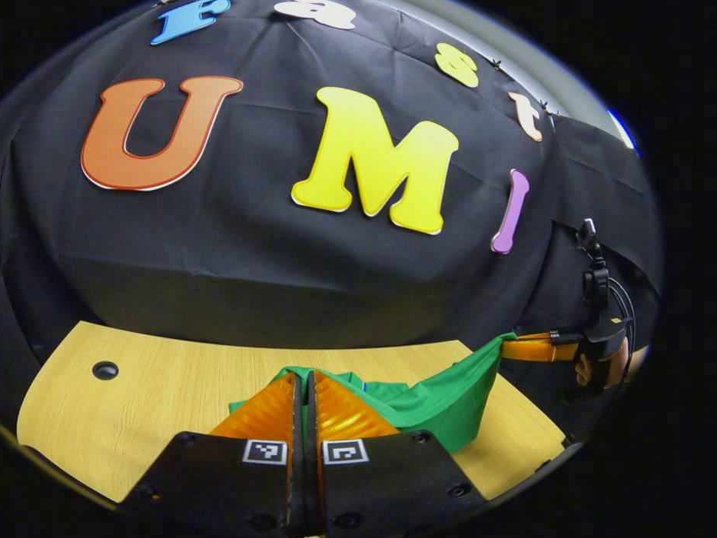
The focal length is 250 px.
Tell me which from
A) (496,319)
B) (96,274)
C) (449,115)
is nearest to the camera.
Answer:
(96,274)

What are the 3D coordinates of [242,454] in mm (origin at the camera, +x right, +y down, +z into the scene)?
(-32, 67, 49)

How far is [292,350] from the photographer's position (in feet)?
1.575

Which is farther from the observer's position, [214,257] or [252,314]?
[252,314]

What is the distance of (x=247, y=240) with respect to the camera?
0.367 metres

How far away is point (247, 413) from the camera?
0.274ft

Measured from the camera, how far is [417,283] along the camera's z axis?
1.779ft

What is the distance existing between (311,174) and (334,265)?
18.8 cm

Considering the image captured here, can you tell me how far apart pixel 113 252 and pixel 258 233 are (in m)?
0.275

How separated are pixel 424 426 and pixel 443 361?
46.8 cm

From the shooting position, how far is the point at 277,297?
0.418 metres

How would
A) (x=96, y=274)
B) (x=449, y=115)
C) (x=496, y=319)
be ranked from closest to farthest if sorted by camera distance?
(x=96, y=274) < (x=449, y=115) < (x=496, y=319)

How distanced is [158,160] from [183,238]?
6.51 inches

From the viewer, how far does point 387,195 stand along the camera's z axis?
443mm

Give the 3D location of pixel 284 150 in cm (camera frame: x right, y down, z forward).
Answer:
(-11.1, -22.5, 34.8)

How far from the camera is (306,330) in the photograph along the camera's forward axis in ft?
1.553

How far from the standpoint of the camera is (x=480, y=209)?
1.851 ft

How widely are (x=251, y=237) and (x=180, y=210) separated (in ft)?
0.433

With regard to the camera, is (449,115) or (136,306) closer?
(136,306)

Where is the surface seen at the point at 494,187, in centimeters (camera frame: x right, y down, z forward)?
(38.7, -24.8, 56.8)

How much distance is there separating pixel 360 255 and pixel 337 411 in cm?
37.6

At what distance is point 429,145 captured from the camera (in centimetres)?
44.7

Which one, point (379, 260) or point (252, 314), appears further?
point (379, 260)
